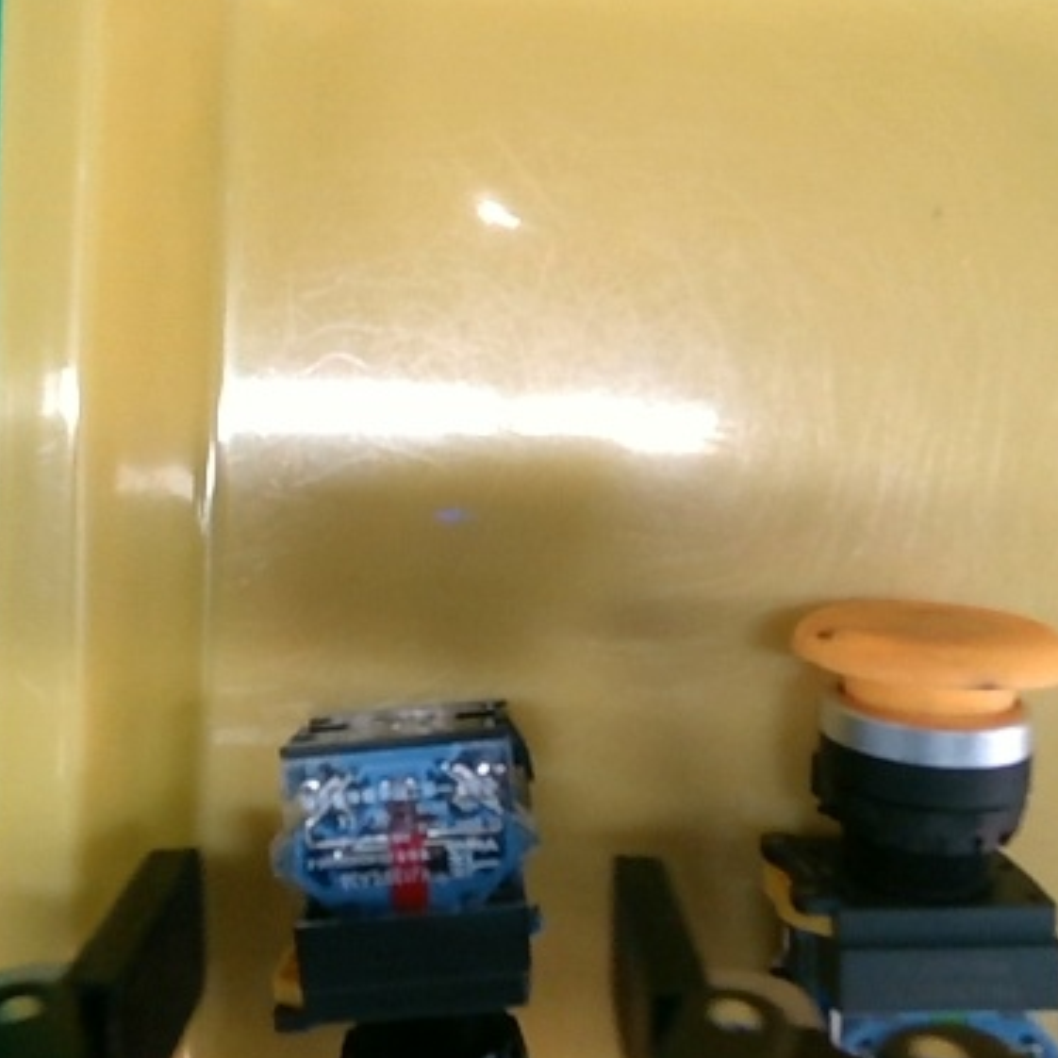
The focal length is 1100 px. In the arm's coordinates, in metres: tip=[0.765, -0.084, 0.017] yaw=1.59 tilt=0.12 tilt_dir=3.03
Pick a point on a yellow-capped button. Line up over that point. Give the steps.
Yellow-capped button: pixel (400, 917)
Spot straight below the gripper: (413, 912)
Error right in the image ≈ -0.001 m
Error up in the image ≈ 0.005 m
Image right, in the arm's axes = (cos(yaw), sin(yaw)) = (cos(1.59), sin(1.59)) = (-0.019, 1.000)
Image up, in the arm's axes = (-sin(yaw), cos(yaw)) = (-1.000, -0.019)
Move = error right * image right + error up * image up = -0.001 * (-0.019, 1.000) + 0.005 * (-1.000, -0.019) = (-0.005, -0.001) m
New position = tip + move = (0.765, -0.084) + (-0.005, -0.001) = (0.760, -0.085) m
Distance to move = sqrt((-0.005)^2 + (-0.001)^2) = 0.005 m
Lined up before moving (within 0.02 m)? 0.005 < 0.02, so yes
